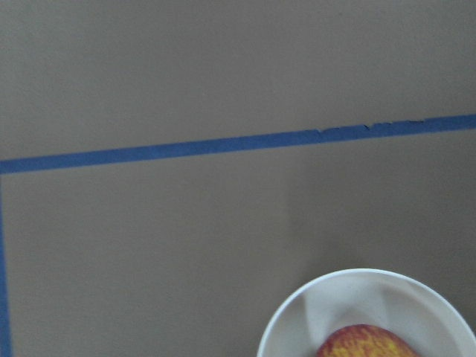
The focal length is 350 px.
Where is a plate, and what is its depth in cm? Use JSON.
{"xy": [389, 300], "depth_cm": 20.6}
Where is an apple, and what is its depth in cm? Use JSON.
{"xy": [355, 340], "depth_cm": 20.4}
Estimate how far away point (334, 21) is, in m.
0.235
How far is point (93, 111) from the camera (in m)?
0.243
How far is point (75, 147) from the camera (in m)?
0.242
